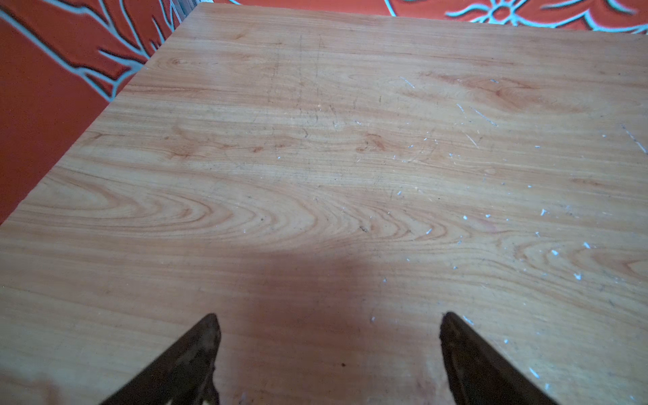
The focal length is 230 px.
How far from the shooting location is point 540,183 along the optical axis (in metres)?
0.198

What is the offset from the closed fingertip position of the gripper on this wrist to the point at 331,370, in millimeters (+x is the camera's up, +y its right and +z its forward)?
(-46, 2, 40)

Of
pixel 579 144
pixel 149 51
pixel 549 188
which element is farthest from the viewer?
pixel 149 51

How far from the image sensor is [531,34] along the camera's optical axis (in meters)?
0.324

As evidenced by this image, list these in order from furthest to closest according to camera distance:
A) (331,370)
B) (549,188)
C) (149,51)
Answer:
(149,51)
(549,188)
(331,370)

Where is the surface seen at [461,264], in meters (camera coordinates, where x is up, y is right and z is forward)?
(-0.047, 0.095, 0.164)

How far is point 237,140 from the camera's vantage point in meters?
0.225

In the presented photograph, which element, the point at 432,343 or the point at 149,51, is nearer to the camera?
the point at 432,343

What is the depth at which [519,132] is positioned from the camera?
22.8 centimetres

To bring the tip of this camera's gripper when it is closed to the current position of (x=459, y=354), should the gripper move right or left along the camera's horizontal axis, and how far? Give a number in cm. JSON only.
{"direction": "right", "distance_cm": 4.8}

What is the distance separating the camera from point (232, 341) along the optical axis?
0.141 m

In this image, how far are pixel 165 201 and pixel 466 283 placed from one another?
241mm

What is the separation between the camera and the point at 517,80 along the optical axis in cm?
26.9

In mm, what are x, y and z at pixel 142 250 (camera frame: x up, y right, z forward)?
(-39, -140, 170)

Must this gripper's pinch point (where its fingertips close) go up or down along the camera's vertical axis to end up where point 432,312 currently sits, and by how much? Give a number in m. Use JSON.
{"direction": "down", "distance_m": 0.021}

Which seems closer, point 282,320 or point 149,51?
point 282,320

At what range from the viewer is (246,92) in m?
0.262

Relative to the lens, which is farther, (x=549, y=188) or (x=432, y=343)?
(x=549, y=188)

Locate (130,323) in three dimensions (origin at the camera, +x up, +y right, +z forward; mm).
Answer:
(-78, -129, 147)

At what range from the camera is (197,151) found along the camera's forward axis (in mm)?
218

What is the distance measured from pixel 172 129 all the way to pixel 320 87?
164mm

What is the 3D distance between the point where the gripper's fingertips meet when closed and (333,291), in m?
0.063

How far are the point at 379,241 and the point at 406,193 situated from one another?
49 mm

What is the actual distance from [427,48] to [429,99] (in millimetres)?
103

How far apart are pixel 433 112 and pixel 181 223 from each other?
26.0cm

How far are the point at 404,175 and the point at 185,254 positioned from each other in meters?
0.186

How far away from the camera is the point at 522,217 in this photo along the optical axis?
0.182 m
